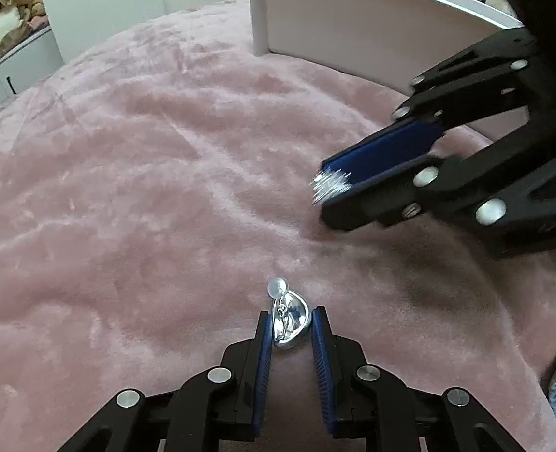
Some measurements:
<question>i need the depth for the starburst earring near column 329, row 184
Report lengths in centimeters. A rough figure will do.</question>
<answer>Approximately 13 cm.</answer>
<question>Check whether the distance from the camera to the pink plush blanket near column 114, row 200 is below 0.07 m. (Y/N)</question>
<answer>N</answer>
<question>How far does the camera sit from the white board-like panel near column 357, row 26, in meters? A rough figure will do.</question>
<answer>Estimated at 0.20 m.</answer>
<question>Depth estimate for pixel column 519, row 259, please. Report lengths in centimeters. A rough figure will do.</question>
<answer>Depth: 14 cm.</answer>
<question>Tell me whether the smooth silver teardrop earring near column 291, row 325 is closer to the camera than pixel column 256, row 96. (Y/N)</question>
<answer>Y</answer>
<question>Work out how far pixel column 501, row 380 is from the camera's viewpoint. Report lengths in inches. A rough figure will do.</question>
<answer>Looks like 4 in.</answer>
